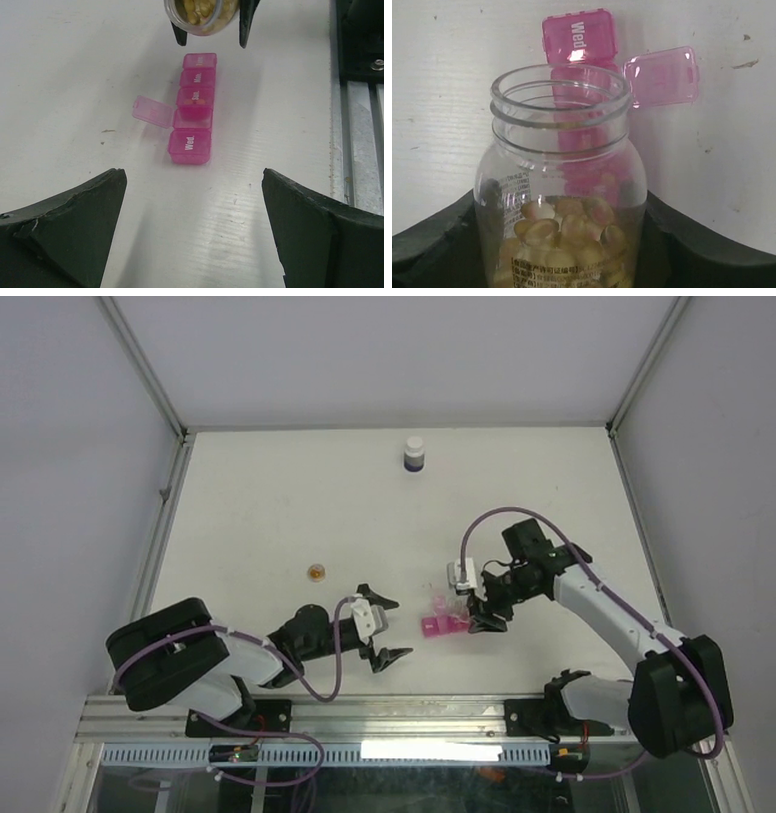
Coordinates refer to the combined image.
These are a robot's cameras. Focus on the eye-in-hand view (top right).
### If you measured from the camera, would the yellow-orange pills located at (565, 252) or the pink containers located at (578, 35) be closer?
the yellow-orange pills

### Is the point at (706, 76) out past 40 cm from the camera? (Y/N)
N

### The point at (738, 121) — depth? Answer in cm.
21.8 cm

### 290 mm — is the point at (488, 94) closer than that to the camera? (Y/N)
Y

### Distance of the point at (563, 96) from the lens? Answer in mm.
108 mm

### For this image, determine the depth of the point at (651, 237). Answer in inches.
3.9 in

